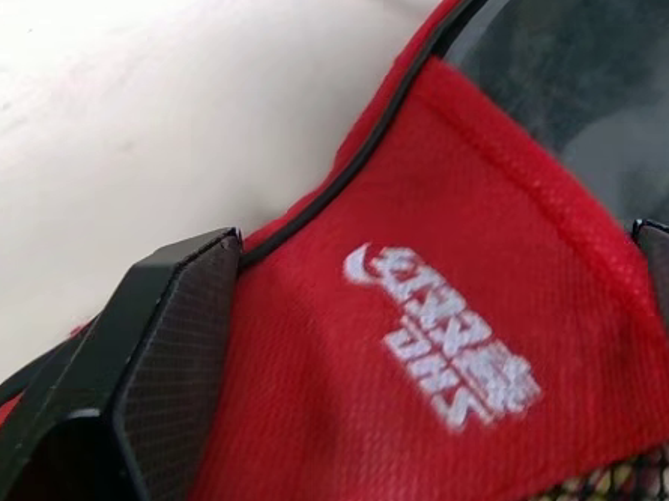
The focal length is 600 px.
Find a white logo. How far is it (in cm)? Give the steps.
Position in the image: (468, 375)
Edge pixels: (349, 255), (507, 413)
Apparent size = √((507 - 349)² + (413 - 255)²) = 223 px
Physical size ≈ 3.4 cm
Distance = focal length · physical size / apparent size = 600 · 3.4 / 223 = 9.1 cm
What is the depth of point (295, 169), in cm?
12.6
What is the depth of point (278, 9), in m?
0.149
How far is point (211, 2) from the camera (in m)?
0.151
